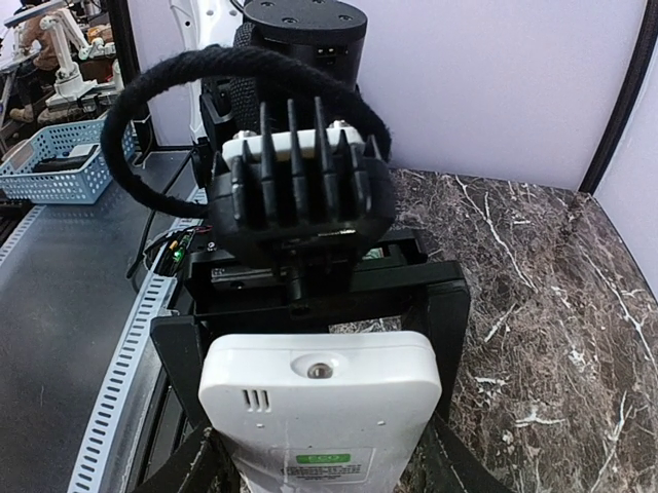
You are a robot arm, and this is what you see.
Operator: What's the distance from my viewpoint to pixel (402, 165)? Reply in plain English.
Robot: Measured from the camera, pixel (402, 165) is 27.4 inches away.
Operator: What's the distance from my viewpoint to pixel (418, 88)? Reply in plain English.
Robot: Measured from the camera, pixel (418, 88) is 22.9 inches away.
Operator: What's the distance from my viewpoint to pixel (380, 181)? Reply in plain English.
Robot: Measured from the camera, pixel (380, 181) is 2.6 inches away.
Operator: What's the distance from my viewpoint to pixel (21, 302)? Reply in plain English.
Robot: Measured from the camera, pixel (21, 302) is 15.8 inches away.
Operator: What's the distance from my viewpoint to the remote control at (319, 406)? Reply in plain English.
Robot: Measured from the camera, the remote control at (319, 406) is 2.8 inches away.
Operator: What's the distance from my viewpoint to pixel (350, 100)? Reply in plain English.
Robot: Measured from the camera, pixel (350, 100) is 2.6 inches away.
